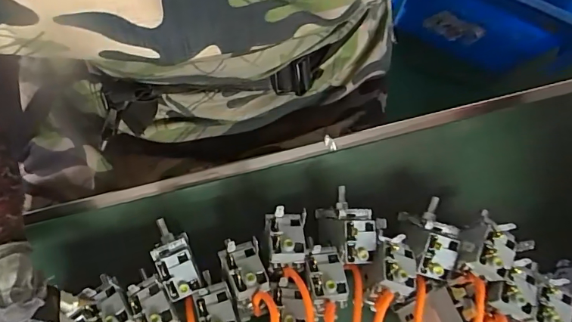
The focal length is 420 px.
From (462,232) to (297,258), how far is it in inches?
4.66

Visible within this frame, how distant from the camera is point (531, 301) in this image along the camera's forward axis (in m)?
0.297

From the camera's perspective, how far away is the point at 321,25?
0.254m

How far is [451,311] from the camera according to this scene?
0.292 meters

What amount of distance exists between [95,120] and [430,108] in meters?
1.158

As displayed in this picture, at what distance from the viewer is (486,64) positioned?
1208 millimetres

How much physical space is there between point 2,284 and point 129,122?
0.195 meters

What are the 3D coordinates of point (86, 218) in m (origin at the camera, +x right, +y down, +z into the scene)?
(-0.162, 0.047, 0.326)

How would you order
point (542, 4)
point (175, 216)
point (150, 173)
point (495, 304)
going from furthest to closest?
point (542, 4)
point (150, 173)
point (175, 216)
point (495, 304)

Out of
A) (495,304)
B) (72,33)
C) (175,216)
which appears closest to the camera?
(72,33)

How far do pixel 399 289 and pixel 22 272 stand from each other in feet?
0.756

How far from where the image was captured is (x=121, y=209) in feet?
1.084

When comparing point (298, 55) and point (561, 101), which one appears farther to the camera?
point (561, 101)

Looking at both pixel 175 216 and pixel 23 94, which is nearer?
pixel 175 216

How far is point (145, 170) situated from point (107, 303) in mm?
139

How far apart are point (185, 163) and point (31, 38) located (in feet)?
0.577

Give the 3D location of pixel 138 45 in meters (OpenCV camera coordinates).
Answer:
(-0.084, -0.065, 0.232)

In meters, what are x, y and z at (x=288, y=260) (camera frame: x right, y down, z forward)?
(0.001, 0.066, 0.281)

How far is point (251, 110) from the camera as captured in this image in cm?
36.5

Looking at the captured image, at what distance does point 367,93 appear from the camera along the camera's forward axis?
44.3 centimetres

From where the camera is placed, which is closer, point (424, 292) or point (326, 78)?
point (424, 292)

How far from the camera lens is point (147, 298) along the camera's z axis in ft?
0.881

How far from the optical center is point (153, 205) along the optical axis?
331mm
